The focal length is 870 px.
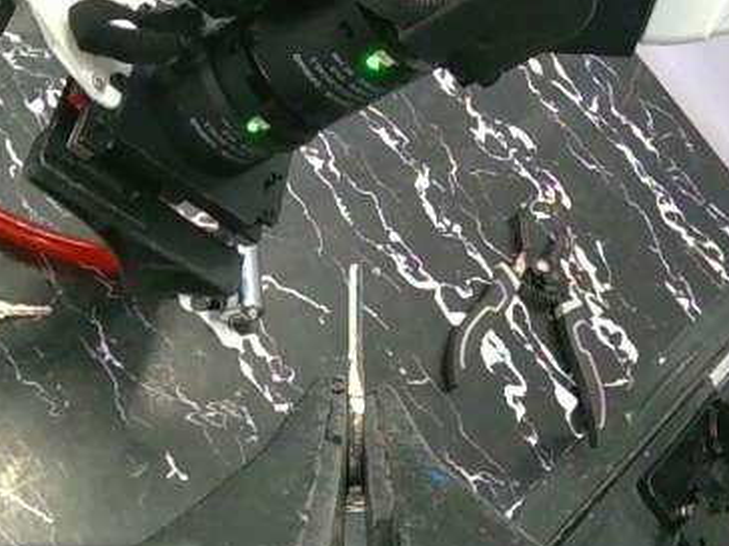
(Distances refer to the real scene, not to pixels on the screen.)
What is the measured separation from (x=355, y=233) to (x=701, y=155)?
401mm

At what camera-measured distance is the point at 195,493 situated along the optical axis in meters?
0.426

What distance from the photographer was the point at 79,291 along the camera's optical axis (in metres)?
0.445

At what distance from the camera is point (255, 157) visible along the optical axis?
327 millimetres

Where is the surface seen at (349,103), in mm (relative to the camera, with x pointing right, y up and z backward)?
(-5, 57, -292)

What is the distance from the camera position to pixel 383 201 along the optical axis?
0.574 m

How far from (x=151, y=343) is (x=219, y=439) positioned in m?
0.061

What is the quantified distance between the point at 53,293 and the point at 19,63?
14.4cm

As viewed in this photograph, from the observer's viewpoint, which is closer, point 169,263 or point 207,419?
point 169,263

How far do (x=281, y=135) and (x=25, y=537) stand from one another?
217 millimetres

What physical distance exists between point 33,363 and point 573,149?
45.7 cm

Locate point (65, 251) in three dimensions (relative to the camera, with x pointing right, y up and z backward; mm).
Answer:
(-152, 11, -439)

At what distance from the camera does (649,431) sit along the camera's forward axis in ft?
1.970

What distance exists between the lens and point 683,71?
2.642 ft

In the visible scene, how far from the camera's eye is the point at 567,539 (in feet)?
1.724

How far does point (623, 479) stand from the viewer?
1.864 ft

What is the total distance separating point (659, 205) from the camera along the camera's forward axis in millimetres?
721

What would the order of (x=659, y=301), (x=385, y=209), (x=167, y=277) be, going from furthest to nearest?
(x=659, y=301) > (x=385, y=209) > (x=167, y=277)

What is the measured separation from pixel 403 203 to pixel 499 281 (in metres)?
0.083

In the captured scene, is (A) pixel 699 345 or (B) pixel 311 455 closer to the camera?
(B) pixel 311 455

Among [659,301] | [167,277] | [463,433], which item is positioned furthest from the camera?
[659,301]

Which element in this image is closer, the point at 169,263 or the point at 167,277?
the point at 169,263

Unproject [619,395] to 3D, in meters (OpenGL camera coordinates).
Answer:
(0.177, -0.085, -0.599)
